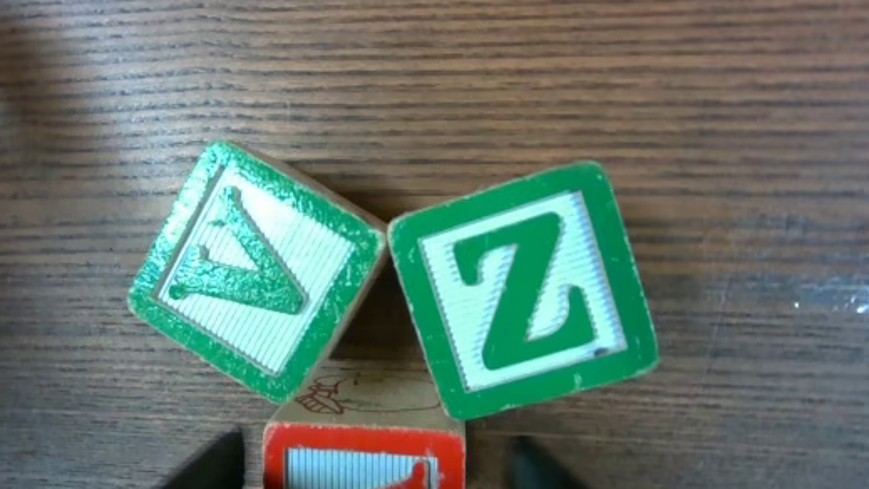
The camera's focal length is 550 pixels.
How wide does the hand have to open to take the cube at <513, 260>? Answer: 0.031m
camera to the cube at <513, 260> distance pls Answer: 0.075m
